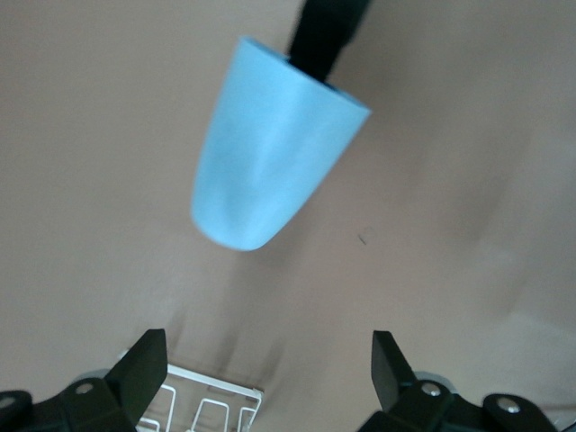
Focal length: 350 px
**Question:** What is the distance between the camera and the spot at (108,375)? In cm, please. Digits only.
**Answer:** 11.7

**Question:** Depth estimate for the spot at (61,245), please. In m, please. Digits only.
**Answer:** 0.488

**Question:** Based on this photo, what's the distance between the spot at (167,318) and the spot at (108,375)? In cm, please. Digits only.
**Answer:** 43.6

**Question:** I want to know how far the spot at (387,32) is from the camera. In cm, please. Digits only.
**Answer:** 45.4

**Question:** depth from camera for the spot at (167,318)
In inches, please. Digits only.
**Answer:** 20.7

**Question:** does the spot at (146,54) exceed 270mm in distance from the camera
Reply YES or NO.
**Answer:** YES.

